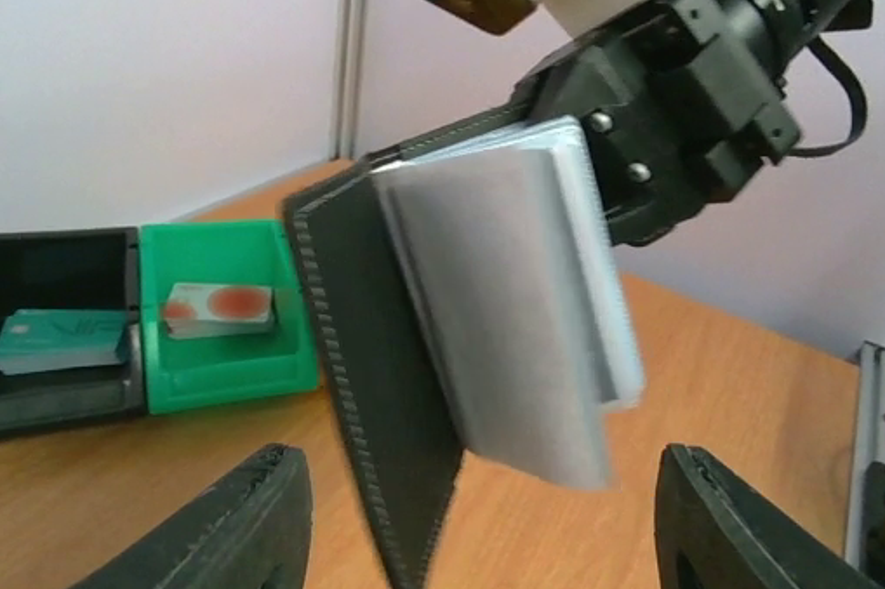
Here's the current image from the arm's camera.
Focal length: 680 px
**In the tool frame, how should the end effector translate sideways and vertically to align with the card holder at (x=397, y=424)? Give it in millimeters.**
It's 22 mm to the left and 44 mm down in the gripper's frame.

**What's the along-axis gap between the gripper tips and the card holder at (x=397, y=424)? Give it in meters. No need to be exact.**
About 0.06 m, forward only.

